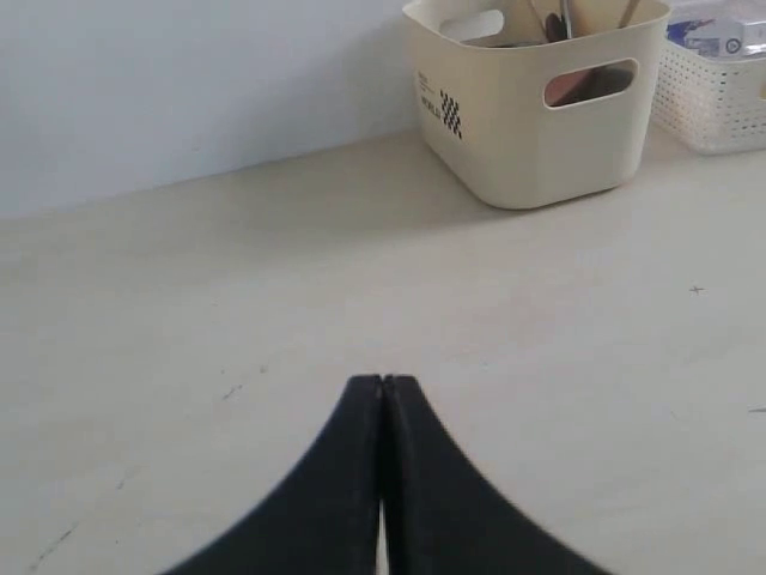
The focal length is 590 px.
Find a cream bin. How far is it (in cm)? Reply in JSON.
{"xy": [539, 143], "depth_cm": 47.2}
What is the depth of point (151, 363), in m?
0.42
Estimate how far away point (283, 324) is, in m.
0.43
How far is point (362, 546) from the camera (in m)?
0.06
